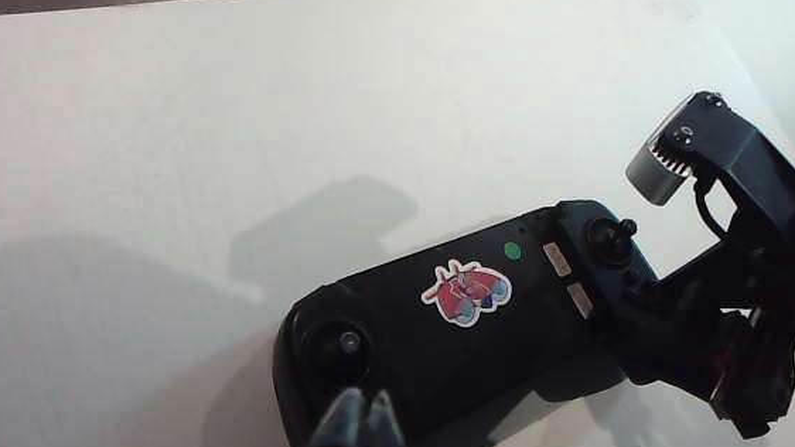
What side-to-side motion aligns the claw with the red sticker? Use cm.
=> right 2.8cm
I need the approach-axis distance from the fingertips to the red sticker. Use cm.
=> 19.5cm
